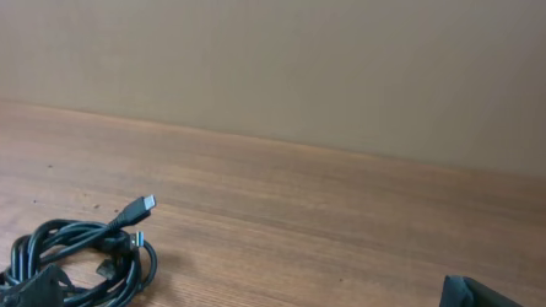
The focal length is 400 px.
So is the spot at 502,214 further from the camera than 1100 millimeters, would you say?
No.
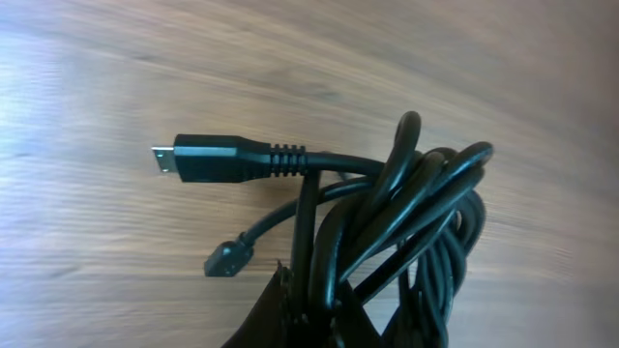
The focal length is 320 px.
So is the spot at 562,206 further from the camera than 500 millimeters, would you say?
No.
